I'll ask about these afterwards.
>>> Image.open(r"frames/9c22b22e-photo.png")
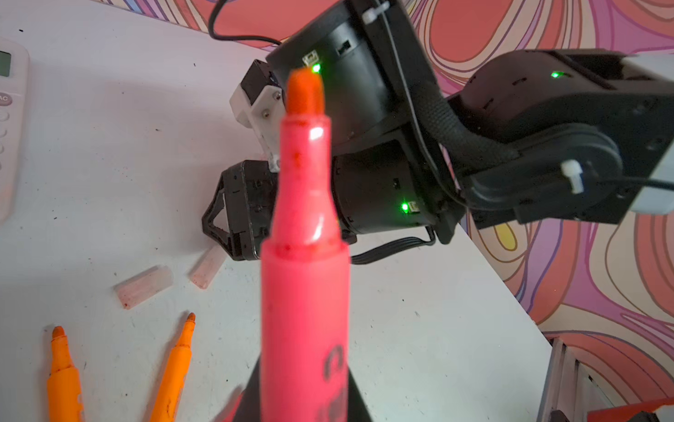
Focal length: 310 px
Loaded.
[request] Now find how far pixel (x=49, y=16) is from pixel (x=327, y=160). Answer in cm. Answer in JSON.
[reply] {"answer_cm": 45}
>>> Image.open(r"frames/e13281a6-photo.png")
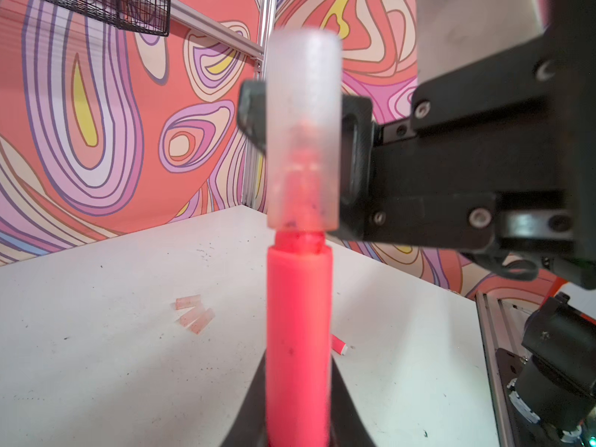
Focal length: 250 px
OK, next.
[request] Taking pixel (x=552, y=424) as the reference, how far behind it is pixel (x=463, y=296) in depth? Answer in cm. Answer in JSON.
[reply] {"answer_cm": 33}
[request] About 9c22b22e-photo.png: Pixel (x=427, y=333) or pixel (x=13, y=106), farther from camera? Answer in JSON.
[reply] {"answer": "pixel (x=427, y=333)"}
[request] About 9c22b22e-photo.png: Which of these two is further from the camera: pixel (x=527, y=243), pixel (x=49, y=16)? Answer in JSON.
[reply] {"answer": "pixel (x=527, y=243)"}
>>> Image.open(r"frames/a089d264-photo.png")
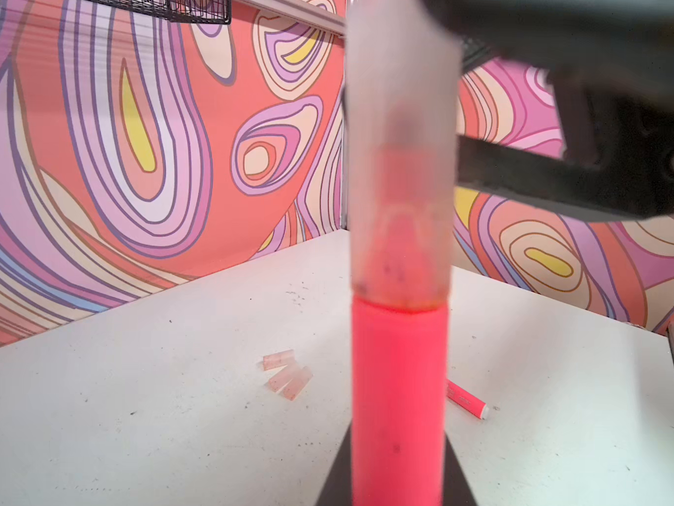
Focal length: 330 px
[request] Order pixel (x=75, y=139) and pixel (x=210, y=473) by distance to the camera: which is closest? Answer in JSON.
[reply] {"answer": "pixel (x=210, y=473)"}
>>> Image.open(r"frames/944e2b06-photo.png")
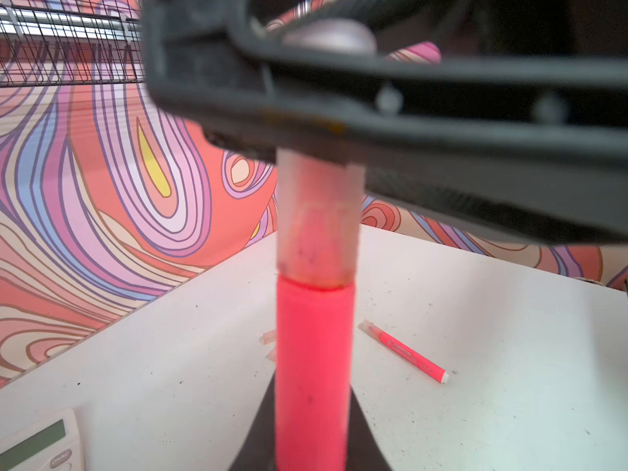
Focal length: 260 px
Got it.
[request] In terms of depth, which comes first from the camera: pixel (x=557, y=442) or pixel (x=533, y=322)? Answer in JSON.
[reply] {"answer": "pixel (x=557, y=442)"}
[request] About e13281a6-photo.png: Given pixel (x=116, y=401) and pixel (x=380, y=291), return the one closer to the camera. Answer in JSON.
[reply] {"answer": "pixel (x=116, y=401)"}
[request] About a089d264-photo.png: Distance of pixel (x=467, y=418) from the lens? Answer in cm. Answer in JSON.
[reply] {"answer_cm": 34}
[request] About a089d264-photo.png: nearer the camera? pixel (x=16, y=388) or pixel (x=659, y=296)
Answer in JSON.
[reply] {"answer": "pixel (x=16, y=388)"}
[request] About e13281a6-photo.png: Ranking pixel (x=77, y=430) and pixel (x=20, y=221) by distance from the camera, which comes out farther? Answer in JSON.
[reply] {"answer": "pixel (x=20, y=221)"}
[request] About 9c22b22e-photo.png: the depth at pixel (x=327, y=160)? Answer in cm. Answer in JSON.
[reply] {"answer_cm": 6}
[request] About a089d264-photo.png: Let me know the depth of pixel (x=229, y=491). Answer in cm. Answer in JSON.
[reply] {"answer_cm": 30}
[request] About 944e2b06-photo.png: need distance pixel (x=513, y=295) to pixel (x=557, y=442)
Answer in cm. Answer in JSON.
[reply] {"answer_cm": 23}
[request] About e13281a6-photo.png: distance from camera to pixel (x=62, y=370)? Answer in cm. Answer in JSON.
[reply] {"answer_cm": 28}
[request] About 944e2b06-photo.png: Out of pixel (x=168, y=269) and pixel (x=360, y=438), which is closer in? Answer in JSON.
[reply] {"answer": "pixel (x=360, y=438)"}
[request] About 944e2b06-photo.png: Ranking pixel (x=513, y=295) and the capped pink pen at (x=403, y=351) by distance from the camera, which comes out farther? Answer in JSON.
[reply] {"answer": "pixel (x=513, y=295)"}
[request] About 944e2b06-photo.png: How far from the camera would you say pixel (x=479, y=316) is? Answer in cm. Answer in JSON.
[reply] {"answer_cm": 44}
